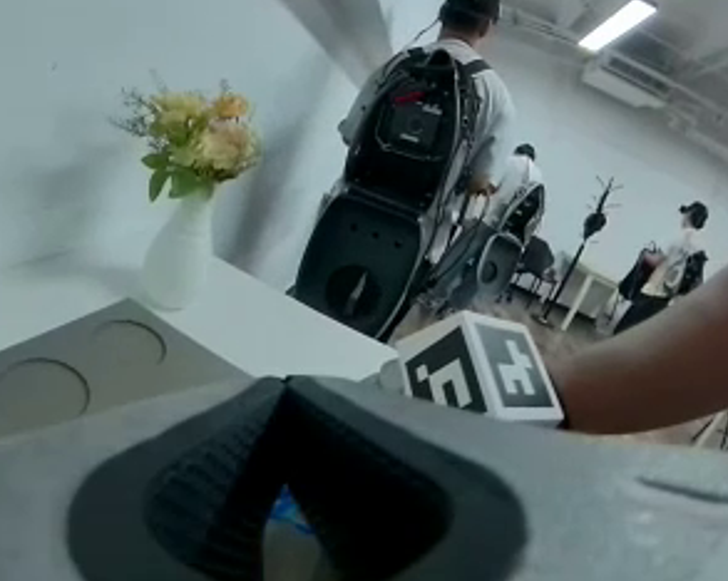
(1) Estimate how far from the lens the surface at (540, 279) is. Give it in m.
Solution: 4.466 m, roughly.
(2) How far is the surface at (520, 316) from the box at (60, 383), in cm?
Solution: They're about 441.6 cm apart.
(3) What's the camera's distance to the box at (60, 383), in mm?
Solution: Roughly 263 mm from the viewpoint.
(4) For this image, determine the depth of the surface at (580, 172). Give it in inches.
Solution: Roughly 167.2 in.
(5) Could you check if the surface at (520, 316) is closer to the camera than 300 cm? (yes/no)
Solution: No
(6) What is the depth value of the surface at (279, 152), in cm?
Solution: I'd estimate 113.9 cm.
